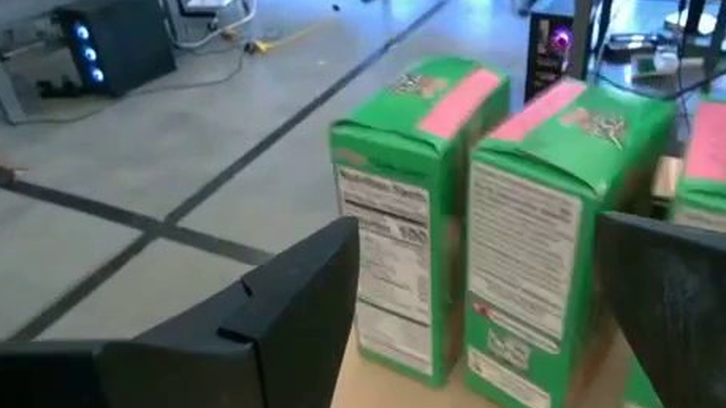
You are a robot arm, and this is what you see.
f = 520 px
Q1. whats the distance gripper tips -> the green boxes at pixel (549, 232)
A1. Approximately 5.0 centimetres.

